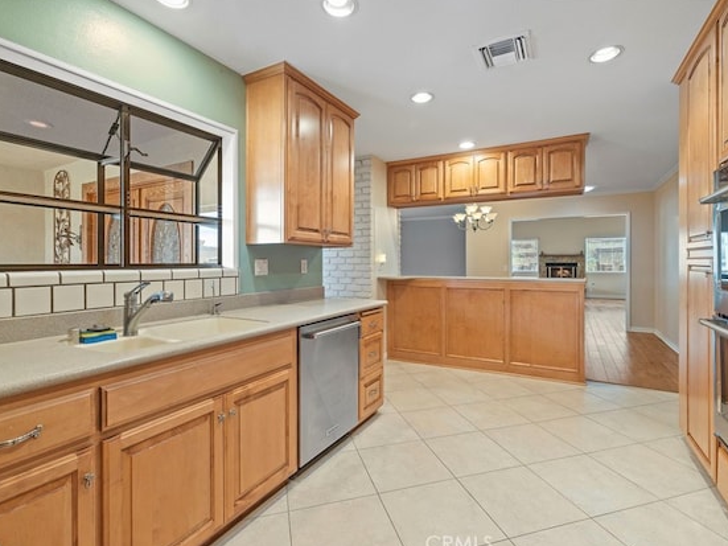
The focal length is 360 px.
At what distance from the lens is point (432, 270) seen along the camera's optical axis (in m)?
10.0

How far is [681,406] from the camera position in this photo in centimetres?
235

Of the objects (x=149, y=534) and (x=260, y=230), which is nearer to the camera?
(x=149, y=534)

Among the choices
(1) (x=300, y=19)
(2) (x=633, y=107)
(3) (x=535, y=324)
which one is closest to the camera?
(1) (x=300, y=19)

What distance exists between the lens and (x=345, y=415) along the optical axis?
7.89ft

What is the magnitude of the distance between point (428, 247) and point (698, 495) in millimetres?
8413

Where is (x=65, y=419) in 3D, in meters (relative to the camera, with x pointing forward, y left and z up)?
(1.08, 0.87, -0.43)

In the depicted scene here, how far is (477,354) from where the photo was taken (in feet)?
13.4

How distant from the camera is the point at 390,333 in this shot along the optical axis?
4589 mm

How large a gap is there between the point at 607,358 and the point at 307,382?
4271 millimetres

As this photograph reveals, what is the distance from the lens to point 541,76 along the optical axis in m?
2.41

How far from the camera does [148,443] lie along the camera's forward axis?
1297 mm

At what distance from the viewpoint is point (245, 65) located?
2331 millimetres

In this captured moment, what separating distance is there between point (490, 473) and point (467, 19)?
2508 millimetres

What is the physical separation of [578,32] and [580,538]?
253cm

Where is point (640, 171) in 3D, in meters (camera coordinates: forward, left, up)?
(4.93, -3.85, 1.41)

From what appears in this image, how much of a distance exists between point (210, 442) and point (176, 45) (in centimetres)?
211

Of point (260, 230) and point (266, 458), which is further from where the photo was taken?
point (260, 230)

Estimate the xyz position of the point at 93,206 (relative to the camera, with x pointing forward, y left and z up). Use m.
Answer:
(1.81, 1.33, 0.32)

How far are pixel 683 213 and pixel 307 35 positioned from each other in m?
2.55

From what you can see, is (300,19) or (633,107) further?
(633,107)

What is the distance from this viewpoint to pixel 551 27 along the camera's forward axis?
193 centimetres

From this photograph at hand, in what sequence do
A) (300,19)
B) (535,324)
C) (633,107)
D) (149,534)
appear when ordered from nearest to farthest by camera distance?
(149,534) < (300,19) < (633,107) < (535,324)
